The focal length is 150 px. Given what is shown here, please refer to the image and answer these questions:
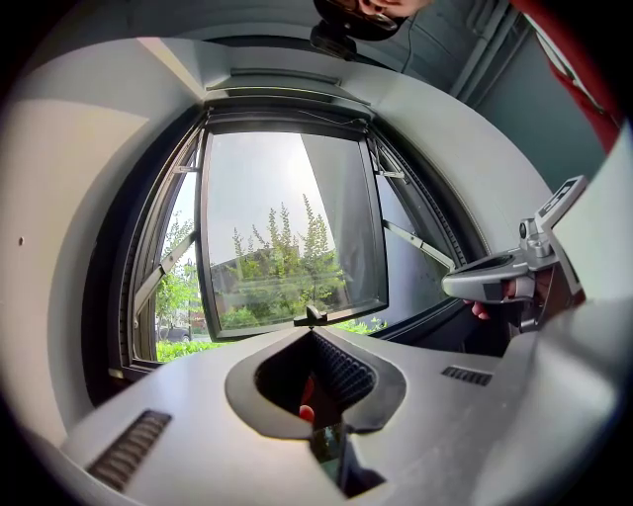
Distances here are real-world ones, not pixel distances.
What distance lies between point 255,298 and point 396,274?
0.601 m

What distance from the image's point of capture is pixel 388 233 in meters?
0.641

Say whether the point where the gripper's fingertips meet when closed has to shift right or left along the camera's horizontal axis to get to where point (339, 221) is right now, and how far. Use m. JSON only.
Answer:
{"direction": "right", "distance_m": 0.089}

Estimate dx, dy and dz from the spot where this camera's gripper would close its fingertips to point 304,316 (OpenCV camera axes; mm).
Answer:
(-48, 177, 407)

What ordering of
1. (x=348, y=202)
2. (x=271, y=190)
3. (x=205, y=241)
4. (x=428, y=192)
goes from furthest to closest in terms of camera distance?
(x=348, y=202) > (x=271, y=190) > (x=205, y=241) > (x=428, y=192)

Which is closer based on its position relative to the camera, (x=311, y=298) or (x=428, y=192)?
(x=428, y=192)

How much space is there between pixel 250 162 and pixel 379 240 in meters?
0.586

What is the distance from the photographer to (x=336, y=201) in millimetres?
579

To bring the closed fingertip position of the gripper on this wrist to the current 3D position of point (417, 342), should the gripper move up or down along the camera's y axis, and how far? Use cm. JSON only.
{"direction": "down", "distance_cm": 8.4}

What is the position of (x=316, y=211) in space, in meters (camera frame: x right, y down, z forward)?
(0.007, -0.156, 0.554)

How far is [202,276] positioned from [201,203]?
0.768 feet

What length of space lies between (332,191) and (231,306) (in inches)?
22.60

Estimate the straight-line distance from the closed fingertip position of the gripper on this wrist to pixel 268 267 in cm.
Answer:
42.7

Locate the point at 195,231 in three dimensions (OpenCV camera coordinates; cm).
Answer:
(-37.2, -6.7, 39.1)

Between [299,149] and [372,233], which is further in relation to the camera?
[372,233]

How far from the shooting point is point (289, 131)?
513 millimetres

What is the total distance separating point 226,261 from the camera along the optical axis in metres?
0.458

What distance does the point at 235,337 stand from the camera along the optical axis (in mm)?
421

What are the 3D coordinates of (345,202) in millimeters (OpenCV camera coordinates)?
(125, -211, 591)

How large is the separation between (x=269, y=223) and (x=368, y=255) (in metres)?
0.421

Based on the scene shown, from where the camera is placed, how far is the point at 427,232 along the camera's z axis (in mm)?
411

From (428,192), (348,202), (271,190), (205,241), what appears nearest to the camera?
(428,192)

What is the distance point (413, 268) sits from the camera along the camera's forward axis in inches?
21.44

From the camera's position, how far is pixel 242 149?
466 millimetres

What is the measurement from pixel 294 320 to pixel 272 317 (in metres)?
0.081

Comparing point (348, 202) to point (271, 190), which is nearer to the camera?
point (271, 190)

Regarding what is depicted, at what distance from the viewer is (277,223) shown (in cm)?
51.0
